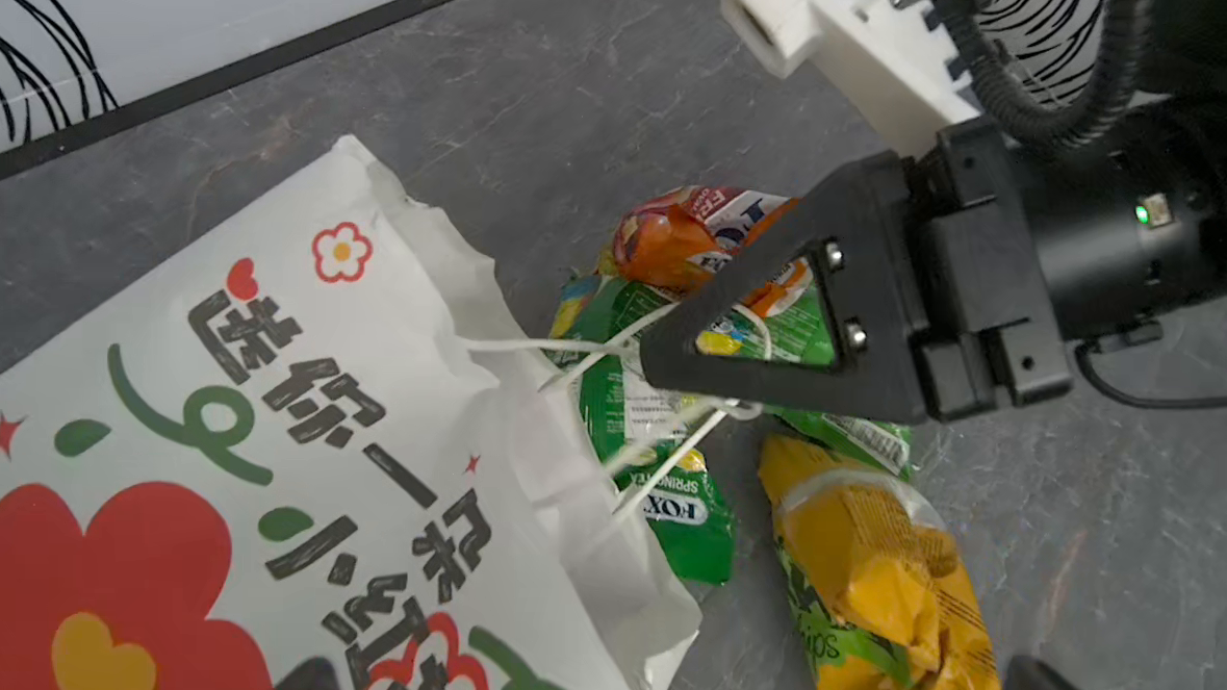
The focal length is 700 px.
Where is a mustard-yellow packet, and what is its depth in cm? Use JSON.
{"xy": [886, 607], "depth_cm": 25.8}
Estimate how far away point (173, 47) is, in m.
0.48
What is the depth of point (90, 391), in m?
0.22
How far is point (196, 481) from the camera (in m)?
0.21
